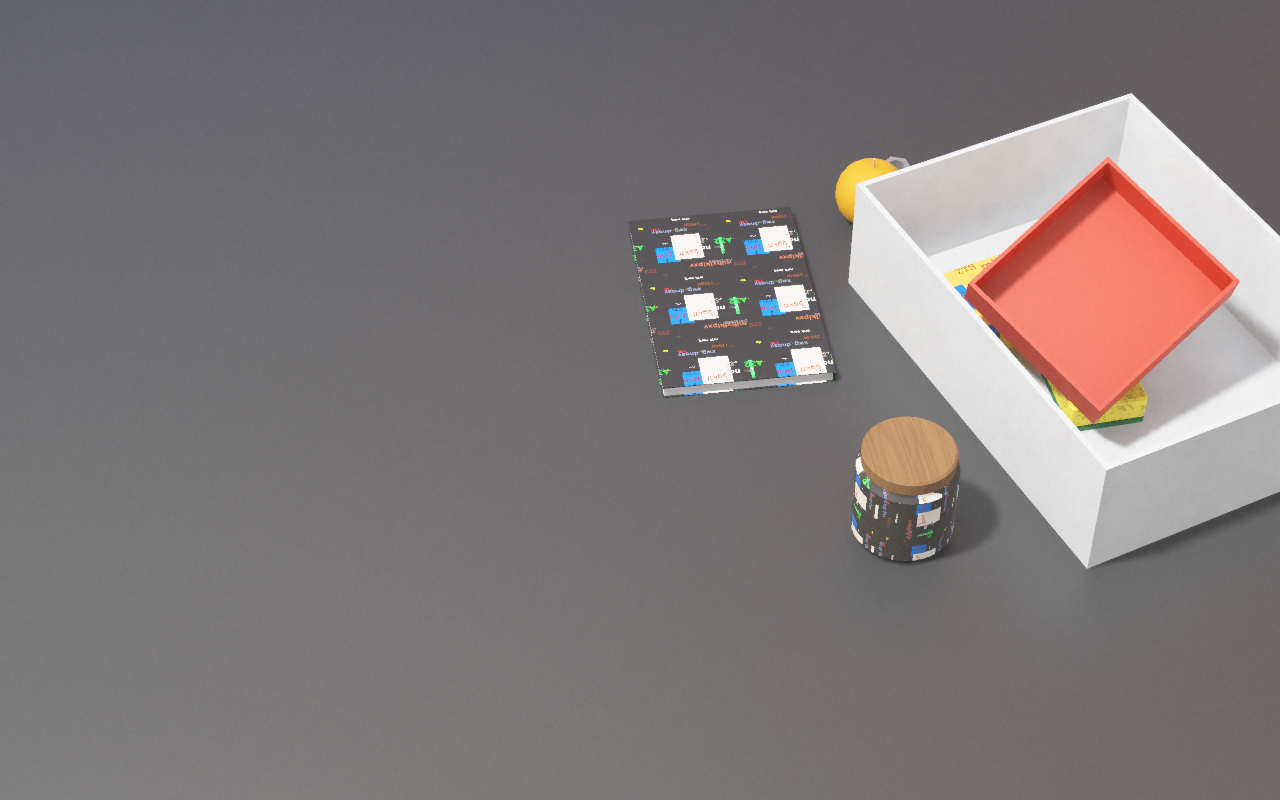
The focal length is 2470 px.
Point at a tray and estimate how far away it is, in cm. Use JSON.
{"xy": [1100, 289], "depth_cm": 219.0}
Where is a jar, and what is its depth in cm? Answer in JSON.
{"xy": [905, 489], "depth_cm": 201.7}
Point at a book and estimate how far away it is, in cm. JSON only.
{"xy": [729, 303], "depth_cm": 228.8}
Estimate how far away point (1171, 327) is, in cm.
217.8
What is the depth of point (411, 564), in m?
2.08
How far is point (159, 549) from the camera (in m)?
2.09
